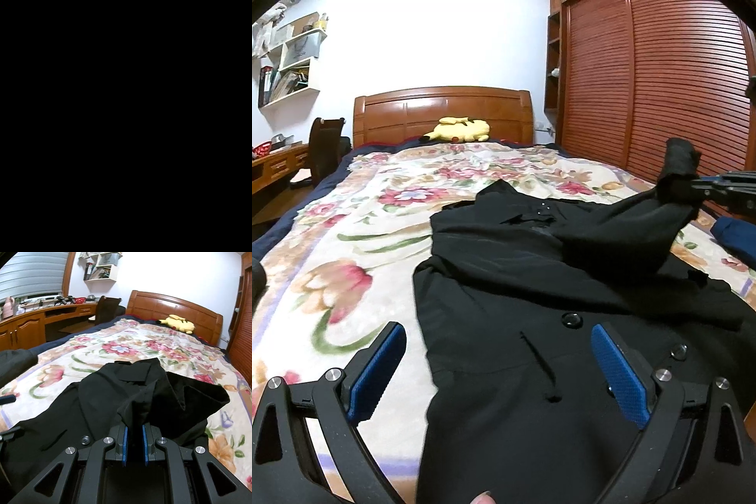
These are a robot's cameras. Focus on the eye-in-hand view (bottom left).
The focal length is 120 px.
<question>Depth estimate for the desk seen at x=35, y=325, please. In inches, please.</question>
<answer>35.8 inches.</answer>
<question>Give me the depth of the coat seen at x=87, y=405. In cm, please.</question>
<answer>31.9 centimetres.</answer>
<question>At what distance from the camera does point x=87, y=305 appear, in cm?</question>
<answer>148.6 centimetres.</answer>
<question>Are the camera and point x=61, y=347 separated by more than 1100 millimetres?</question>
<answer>No.</answer>
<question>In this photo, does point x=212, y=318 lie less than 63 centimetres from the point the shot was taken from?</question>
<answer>No.</answer>
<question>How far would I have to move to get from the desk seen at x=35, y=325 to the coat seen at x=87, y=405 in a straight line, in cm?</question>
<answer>115.7 centimetres.</answer>
